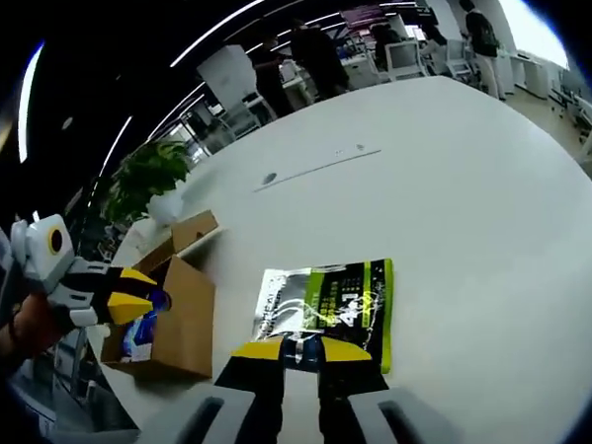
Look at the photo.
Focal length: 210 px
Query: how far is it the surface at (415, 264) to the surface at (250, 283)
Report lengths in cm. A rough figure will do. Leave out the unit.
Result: 21
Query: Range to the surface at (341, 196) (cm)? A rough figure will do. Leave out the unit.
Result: 31
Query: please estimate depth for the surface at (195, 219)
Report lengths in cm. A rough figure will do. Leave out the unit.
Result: 32
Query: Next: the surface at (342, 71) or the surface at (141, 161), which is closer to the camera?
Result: surface at (141, 161)
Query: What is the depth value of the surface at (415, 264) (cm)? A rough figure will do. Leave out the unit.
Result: 19
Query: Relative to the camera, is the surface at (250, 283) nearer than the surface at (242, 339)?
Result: no
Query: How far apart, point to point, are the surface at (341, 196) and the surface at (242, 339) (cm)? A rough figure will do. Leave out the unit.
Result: 25
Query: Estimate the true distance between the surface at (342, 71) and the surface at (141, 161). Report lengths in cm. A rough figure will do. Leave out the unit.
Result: 256
